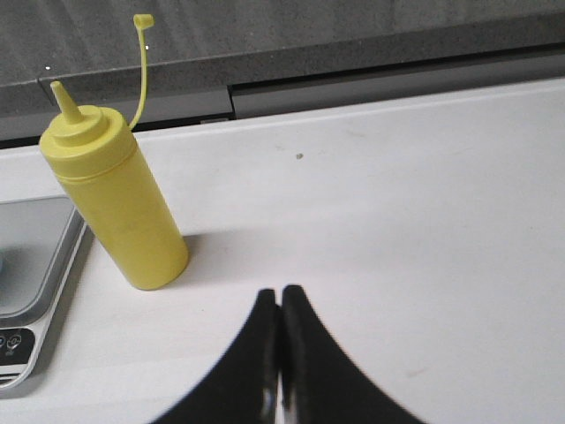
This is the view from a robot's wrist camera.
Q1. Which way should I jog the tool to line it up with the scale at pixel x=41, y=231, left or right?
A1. Left

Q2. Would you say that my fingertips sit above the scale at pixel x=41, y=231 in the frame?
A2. No

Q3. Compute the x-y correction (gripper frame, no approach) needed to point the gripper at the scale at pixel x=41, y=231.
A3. Left by 0.238 m, then down by 0.107 m

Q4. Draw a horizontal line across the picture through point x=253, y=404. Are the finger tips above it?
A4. Yes

